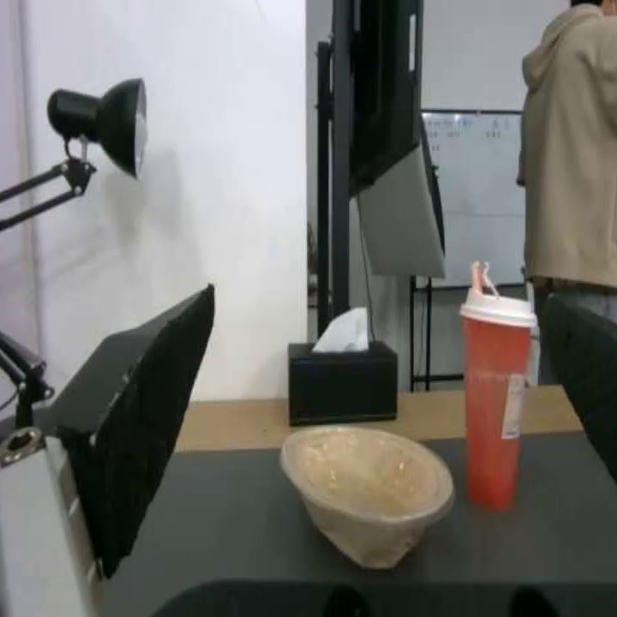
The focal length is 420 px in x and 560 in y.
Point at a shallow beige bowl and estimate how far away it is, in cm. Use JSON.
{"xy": [374, 487], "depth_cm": 49.6}
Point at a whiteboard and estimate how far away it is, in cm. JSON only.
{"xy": [475, 144], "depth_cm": 280.0}
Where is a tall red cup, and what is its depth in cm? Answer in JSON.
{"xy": [500, 322], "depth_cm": 47.2}
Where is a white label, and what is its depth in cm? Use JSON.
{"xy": [512, 427], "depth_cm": 49.4}
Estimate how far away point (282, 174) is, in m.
0.866
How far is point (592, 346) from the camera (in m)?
0.106
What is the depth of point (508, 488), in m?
0.507
